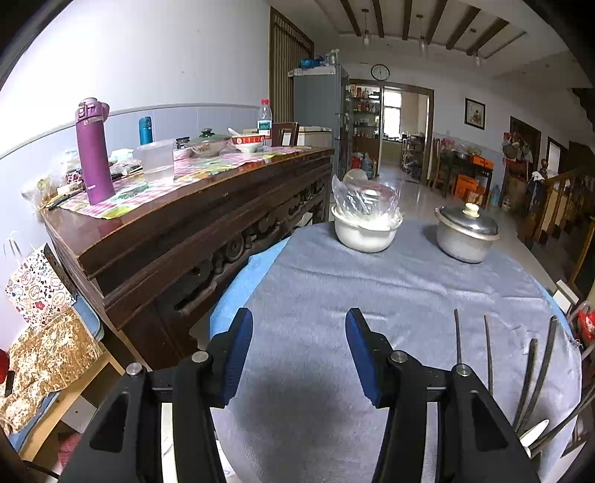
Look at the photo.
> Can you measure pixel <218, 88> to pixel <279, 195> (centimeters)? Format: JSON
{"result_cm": 154.8}
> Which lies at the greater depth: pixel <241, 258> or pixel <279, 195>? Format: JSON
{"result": "pixel <279, 195>"}
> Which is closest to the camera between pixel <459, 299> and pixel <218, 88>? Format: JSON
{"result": "pixel <459, 299>"}
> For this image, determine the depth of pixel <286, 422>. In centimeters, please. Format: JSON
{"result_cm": 21.6}
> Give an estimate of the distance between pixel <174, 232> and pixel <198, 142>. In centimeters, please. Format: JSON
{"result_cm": 51.5}
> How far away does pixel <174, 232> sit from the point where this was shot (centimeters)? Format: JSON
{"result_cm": 28.4}
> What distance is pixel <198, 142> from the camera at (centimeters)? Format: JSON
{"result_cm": 63.8}
